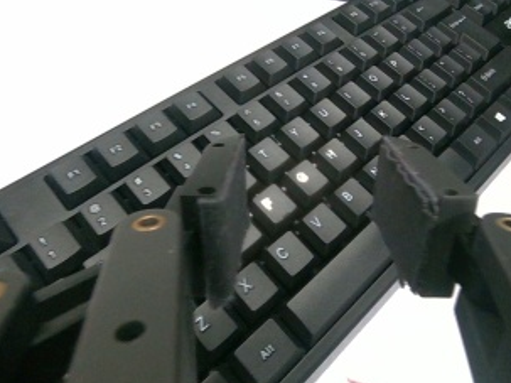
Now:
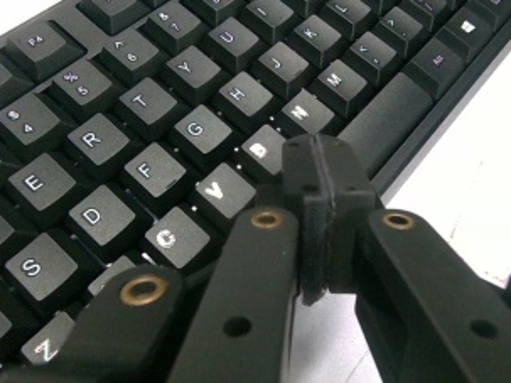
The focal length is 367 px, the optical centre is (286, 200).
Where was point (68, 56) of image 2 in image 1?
[211, 117]
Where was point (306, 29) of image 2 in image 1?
[379, 110]
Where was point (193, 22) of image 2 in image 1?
[298, 100]
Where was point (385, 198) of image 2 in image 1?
hidden
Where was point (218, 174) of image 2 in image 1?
[318, 210]
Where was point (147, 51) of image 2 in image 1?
[267, 118]
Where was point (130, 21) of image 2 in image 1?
[253, 95]
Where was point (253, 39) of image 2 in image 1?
[342, 115]
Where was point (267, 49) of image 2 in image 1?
[351, 123]
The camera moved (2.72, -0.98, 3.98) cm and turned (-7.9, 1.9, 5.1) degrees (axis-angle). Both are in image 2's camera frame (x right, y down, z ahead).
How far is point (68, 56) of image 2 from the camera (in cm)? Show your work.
Same point in image 1: (211, 117)
Lens distortion: small
With the camera's turn undone = (211, 117) rotated by (7.9, -1.9, -5.1) degrees = (185, 69)
Disparity in x = 185 - 68 = 117 px
Pixels from centre = 185 - 286 = -101 px
Depth = (focal length × move right - pixels from centre × move ahead) / disparity = (367 × 2.72 - (-101) × 3.98) / 117 = (998.24 - (-401.98)) / 117 = 1400.22 / 117 = 12.0 cm
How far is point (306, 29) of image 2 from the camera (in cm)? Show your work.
Same point in image 1: (379, 110)
Lens distortion: small
With the camera's turn undone = (379, 110) rotated by (7.9, -1.9, -5.1) degrees = (359, 47)
Disparity in x = 359 - 306 = 53 px
Pixels from centre = 359 - 286 = 73 px
Depth = (focal length × move right - pixels from centre × move ahead) / disparity = (367 × 2.72 - 73 × 3.98) / 53 = (998.24 - 290.54) / 53 = 707.7 / 53 = 13.4 cm
